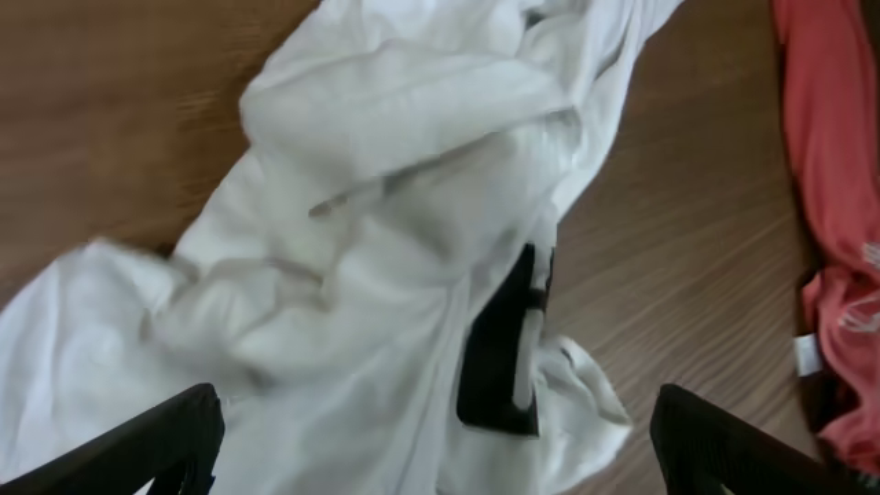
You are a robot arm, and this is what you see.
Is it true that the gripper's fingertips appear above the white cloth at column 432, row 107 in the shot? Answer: No.
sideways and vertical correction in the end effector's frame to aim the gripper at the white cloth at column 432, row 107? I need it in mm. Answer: Move the gripper 2 mm left and 51 mm up.
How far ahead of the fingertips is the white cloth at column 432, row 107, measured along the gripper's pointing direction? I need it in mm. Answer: Close to 72 mm.
